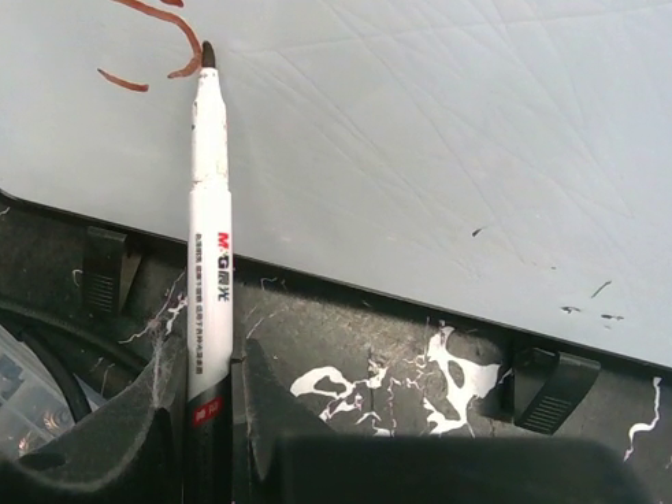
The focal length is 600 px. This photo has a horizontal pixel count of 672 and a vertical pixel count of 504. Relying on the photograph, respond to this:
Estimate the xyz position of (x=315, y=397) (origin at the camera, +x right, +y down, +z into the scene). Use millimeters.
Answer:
(-8, 53, 213)

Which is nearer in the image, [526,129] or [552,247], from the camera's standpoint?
[526,129]

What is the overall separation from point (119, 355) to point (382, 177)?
0.092 metres

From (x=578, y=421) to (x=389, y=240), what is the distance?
0.103 meters

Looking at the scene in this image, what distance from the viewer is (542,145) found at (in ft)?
0.492

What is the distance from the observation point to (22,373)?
0.537ft

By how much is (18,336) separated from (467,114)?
141mm

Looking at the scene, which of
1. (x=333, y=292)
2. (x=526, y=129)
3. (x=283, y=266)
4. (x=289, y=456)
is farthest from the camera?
(x=333, y=292)

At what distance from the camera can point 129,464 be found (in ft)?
0.214

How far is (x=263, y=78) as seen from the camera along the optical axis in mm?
145

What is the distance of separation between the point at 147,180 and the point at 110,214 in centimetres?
2.1

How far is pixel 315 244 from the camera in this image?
0.183 meters

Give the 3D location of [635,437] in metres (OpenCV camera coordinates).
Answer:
(0.104, 0.065, 0.222)

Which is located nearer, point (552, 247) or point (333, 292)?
point (552, 247)

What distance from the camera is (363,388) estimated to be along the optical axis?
21.5 cm

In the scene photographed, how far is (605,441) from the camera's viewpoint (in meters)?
0.221

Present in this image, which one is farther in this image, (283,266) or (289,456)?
(283,266)

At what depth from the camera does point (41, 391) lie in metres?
0.163

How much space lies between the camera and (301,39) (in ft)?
0.448

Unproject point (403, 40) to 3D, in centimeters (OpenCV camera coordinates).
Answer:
(1.4, -4.6, 13.5)

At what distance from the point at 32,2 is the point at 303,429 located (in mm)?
121

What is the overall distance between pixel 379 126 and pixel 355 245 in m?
0.042

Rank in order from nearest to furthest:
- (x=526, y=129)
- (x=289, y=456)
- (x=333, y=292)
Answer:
(x=289, y=456)
(x=526, y=129)
(x=333, y=292)
